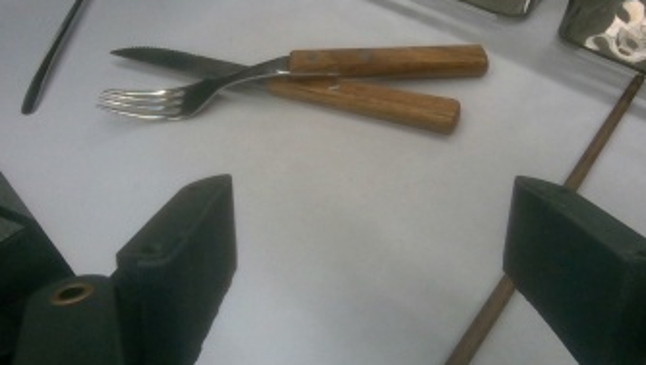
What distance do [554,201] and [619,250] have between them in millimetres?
18

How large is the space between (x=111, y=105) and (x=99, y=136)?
0.059 ft

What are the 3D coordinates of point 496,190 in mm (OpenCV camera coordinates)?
(74, 3, 179)

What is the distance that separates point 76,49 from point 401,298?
25.4cm

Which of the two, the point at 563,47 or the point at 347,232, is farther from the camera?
the point at 563,47

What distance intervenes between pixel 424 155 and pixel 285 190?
6.6 cm

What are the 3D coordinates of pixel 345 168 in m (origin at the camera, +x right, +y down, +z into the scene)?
(0.011, -0.006, 0.196)

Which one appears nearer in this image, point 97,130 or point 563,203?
point 563,203

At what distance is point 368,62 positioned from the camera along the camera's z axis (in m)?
0.206

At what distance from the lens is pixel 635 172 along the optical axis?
17.3cm

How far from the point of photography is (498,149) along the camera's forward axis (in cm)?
18.9

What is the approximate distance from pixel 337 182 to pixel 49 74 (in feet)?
0.660

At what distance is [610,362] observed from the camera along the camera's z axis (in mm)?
69

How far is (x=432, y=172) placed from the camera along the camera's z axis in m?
0.188

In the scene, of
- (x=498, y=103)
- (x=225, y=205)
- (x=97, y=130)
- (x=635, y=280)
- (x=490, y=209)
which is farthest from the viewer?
(x=97, y=130)

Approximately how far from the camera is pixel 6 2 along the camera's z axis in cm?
31.0

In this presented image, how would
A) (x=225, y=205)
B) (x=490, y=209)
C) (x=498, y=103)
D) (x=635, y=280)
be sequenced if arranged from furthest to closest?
(x=498, y=103) → (x=490, y=209) → (x=225, y=205) → (x=635, y=280)

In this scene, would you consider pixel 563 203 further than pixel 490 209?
No

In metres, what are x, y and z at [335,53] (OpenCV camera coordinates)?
(0.006, -0.065, 0.209)

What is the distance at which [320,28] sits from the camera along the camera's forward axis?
0.820ft

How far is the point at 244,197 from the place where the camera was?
0.640 feet

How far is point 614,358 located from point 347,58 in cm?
16.9

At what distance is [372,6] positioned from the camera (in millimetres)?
253
